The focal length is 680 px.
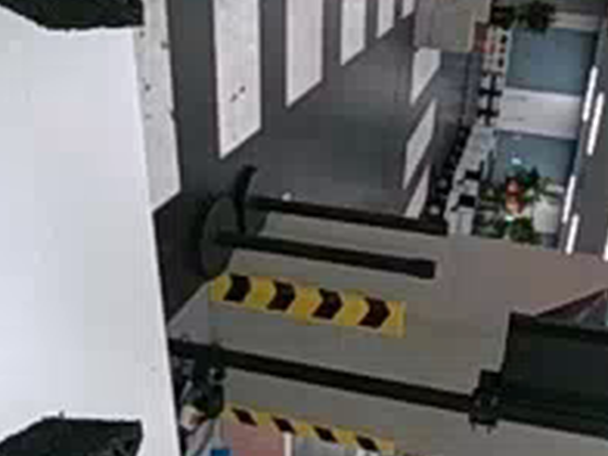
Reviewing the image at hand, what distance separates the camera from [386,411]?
9.061 feet

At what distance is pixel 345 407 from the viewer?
110.97 inches

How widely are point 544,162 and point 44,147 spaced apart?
582.15 inches

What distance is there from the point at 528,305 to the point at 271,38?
5.203 ft

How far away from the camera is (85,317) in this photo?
0.643m

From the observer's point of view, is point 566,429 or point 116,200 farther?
point 566,429

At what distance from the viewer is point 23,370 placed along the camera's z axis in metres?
0.575

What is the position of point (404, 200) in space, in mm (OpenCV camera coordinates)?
(1148, -313, 7458)

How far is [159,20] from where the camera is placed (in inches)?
83.37

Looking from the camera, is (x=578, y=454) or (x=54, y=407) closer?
(x=54, y=407)

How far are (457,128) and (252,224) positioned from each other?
9.795 metres

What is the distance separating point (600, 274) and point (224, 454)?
1.840m

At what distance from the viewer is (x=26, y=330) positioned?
0.572 metres

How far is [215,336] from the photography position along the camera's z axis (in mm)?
2899

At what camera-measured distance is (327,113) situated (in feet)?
13.073

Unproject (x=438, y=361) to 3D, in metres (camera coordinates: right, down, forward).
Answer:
(0.540, 0.529, 2.622)

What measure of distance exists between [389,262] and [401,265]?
4.7 centimetres

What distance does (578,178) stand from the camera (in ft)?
41.459

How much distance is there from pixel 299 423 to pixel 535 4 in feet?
41.167

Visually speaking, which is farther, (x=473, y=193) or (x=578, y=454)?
(x=473, y=193)

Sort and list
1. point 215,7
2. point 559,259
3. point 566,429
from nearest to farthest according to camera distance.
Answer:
point 566,429 < point 215,7 < point 559,259

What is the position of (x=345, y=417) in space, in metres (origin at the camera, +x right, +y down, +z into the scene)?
(0.185, 0.795, 2.832)

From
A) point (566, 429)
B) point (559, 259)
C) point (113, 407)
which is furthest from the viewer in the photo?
point (559, 259)
